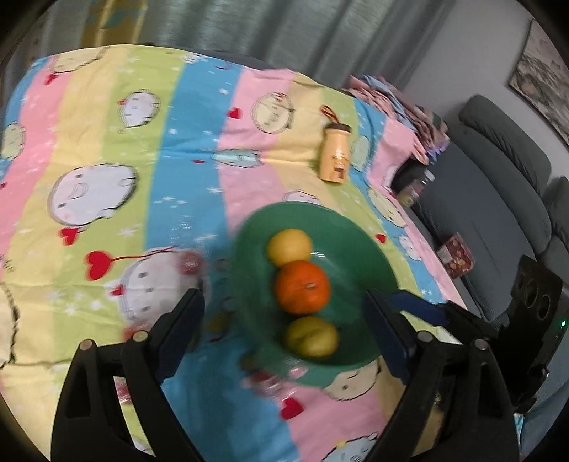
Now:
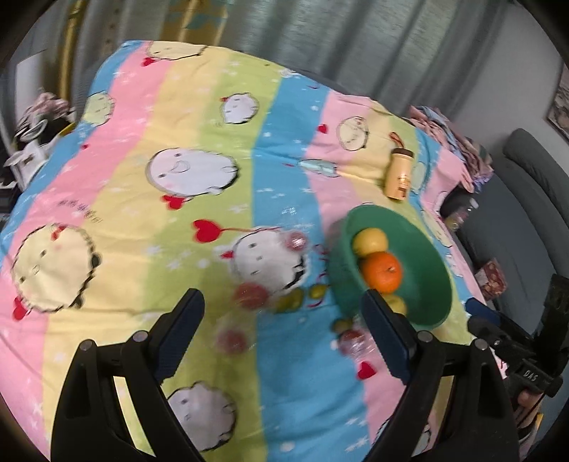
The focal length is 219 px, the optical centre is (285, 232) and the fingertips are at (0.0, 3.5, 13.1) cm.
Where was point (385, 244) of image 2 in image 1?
[307, 247]
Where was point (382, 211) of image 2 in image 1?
[300, 206]
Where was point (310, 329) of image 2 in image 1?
[214, 370]
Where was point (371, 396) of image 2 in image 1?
[302, 434]
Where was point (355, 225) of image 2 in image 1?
[266, 229]
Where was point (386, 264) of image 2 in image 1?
[301, 280]
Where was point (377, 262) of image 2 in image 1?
[291, 277]
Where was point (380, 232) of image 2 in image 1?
[299, 233]
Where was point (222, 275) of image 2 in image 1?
[113, 317]
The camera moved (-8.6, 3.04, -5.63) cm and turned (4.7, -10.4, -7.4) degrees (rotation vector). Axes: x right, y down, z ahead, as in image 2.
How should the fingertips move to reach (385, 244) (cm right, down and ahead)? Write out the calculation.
Same point in image 1: (307, 247)
Lens distortion: too large to triangulate
Depth ≈ 32.4 cm
Right of the camera ≈ 16.1 cm
Down from the camera ≈ 2.0 cm
From the fingertips = (right, down, depth) - fingertips = (16.1, 2.0, 32.4) - (0.0, 3.5, 13.1) = (16.1, -1.5, 19.3) cm
Between the fingers? no
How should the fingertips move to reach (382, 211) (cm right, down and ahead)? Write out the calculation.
Same point in image 1: (300, 206)
Lens distortion: too large to triangulate
Depth ≈ 32.9 cm
Right of the camera ≈ 15.7 cm
Down from the camera ≈ -3.4 cm
From the fingertips = (right, down, depth) - fingertips = (15.7, -3.4, 32.9) - (0.0, 3.5, 13.1) = (15.7, -6.9, 19.8) cm
Between the fingers? no
